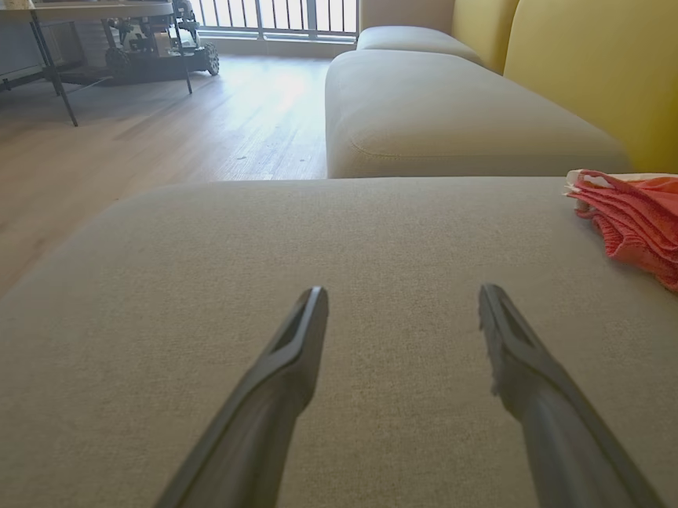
### How much farther into the scene does the surface at (x=185, y=0) lie than the surface at (x=165, y=7)?
A. 0.97 metres B. 0.57 metres C. 0.20 metres D. 0.33 metres
B.

### Distance from camera: which is greater, the surface at (x=510, y=7) or the surface at (x=34, y=351)?
A. the surface at (x=510, y=7) B. the surface at (x=34, y=351)
A.

### Is the surface at (x=179, y=3) located more distant from the camera compared to the surface at (x=373, y=333)?
A. No B. Yes
B.

### Tell me the distance from the viewpoint to the surface at (x=28, y=400).
A. 0.23 metres B. 0.38 metres
A.

